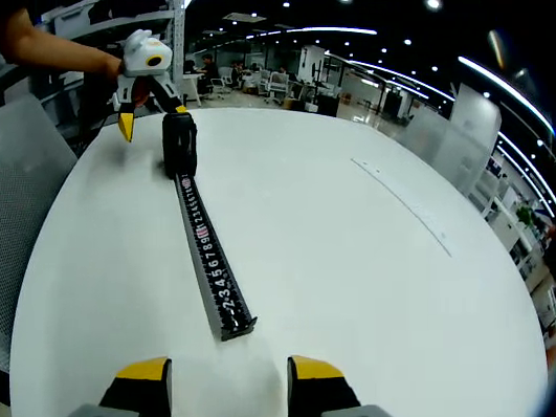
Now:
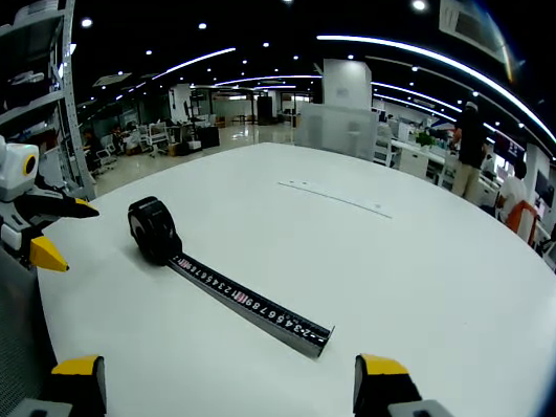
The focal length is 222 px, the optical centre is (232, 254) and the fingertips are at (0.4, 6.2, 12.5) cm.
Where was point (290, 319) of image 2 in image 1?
[226, 278]
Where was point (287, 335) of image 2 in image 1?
[207, 295]
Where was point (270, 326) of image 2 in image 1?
[202, 273]
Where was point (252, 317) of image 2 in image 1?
[195, 255]
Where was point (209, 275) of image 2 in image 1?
[195, 200]
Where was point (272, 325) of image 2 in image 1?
[203, 274]
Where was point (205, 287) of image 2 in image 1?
[184, 209]
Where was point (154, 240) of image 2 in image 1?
[173, 149]
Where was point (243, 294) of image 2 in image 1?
[206, 230]
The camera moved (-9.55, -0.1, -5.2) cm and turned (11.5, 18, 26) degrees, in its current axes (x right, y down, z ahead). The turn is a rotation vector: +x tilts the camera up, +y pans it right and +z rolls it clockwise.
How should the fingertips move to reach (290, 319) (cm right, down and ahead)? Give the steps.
In image 1: (226, 278)
Lens distortion: small
With the camera's turn undone = (226, 278) rotated by (-11.5, -18, -26) degrees = (177, 343)
Shift in x = 177 - 290 = -113 px
Pixels from centre = 177 - 232 = -55 px
Depth = (focal length · move right - pixels from centre · move ahead) / shift = (222 · (-9.55) - (-55) · (-5.2)) / (-113) = (-2120.1 - 286) / (-113) = -2406.1 / (-113) = 21.3 cm
Right of the camera ≈ 5.9 cm
Down from the camera ≈ 6.6 cm
Offset = (right, down, depth) - fingertips = (5.9, 6.6, 21.3) - (0.4, 6.2, 12.5) = (5.5, 0.4, 8.8) cm
Would the fingertips close on that exact spot? no
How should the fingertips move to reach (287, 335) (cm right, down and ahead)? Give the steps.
In image 1: (207, 295)
Lens distortion: small
With the camera's turn undone = (207, 295) rotated by (-11.5, -18, -26) degrees = (165, 373)
Shift in x = 165 - 287 = -122 px
Pixels from centre = 165 - 232 = -67 px
Depth = (focal length · move right - pixels from centre · move ahead) / shift = (222 · (-9.55) - (-67) · (-5.2)) / (-122) = (-2120.1 - 348.4) / (-122) = -2468.5 / (-122) = 20.2 cm
Right of the camera ≈ 5.4 cm
Down from the camera ≈ 8.0 cm
Offset = (right, down, depth) - fingertips = (5.4, 8.0, 20.2) - (0.4, 6.2, 12.5) = (5.0, 1.8, 7.7) cm
Would the fingertips close on that exact spot? no
